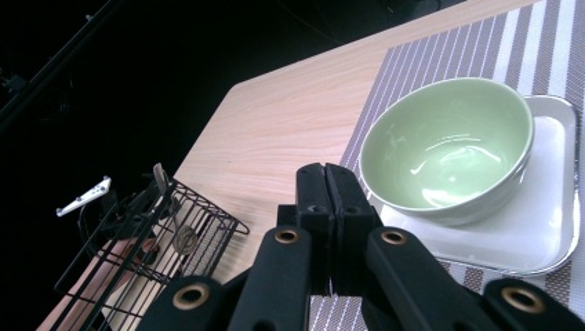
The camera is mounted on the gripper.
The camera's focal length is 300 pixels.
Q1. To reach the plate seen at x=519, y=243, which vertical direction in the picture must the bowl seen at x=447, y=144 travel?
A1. down

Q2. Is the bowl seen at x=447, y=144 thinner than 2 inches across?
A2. no

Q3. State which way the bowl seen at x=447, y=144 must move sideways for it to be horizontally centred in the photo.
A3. left

